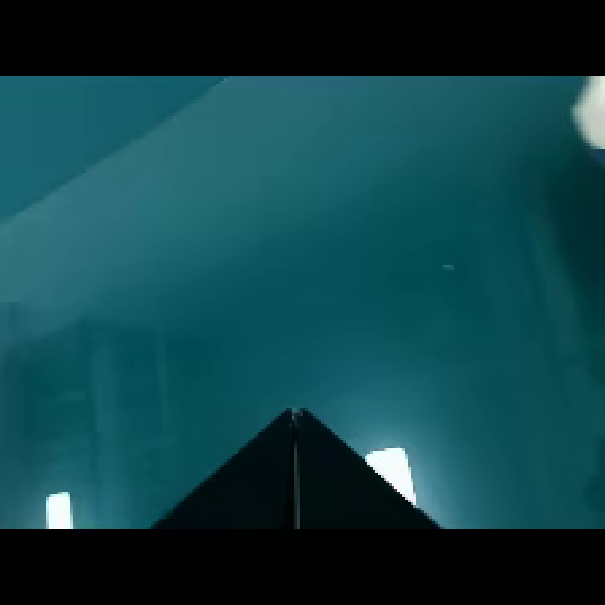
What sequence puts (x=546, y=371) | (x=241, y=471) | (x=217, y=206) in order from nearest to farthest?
(x=241, y=471)
(x=546, y=371)
(x=217, y=206)

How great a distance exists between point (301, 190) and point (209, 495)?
432mm

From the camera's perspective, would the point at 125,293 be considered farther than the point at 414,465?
Yes

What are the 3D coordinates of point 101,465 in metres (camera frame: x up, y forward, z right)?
(-0.124, 0.590, -0.153)

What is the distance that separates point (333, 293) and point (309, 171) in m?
0.108

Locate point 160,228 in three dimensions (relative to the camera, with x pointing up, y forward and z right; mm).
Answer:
(103, 592, -97)

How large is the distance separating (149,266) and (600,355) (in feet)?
1.270

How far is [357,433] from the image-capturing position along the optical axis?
18.23 inches

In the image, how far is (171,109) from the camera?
0.607m

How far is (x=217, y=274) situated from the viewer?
55.1 cm

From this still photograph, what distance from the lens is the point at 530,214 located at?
1.372 ft

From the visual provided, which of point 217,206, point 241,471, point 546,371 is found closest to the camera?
point 241,471

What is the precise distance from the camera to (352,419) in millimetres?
467

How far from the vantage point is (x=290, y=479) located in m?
0.142

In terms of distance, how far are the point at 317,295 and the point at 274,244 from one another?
63 millimetres

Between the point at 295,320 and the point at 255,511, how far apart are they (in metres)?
0.398

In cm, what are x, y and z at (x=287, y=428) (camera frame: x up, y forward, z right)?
(-2.3, 15.2, 0.6)

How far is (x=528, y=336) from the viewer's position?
0.411m

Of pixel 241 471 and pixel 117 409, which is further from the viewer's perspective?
pixel 117 409

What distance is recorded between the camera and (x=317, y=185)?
510 millimetres

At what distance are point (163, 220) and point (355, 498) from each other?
1.677ft

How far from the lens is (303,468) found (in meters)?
0.136

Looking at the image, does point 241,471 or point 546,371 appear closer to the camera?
point 241,471
